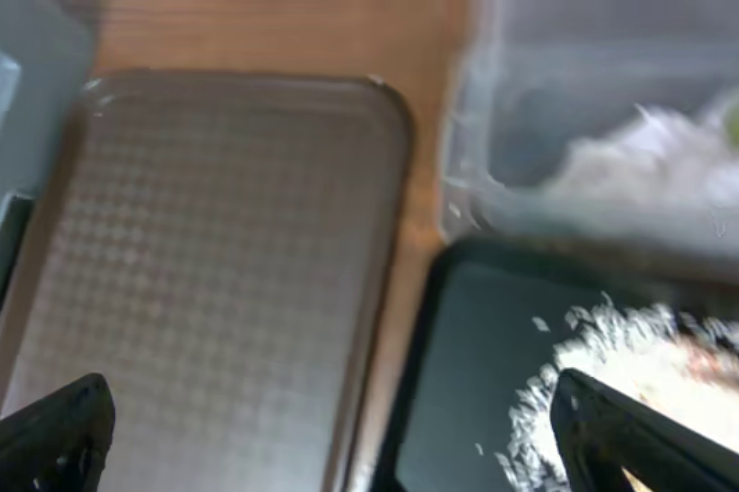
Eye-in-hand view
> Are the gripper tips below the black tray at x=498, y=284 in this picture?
Yes.
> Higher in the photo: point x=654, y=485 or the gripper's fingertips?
The gripper's fingertips are higher in the photo.
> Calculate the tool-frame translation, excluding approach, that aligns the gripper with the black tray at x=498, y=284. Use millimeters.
The gripper should go 108 millimeters right and 66 millimeters down.
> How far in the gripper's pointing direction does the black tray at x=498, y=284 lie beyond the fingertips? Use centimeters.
Approximately 17.4 centimeters.
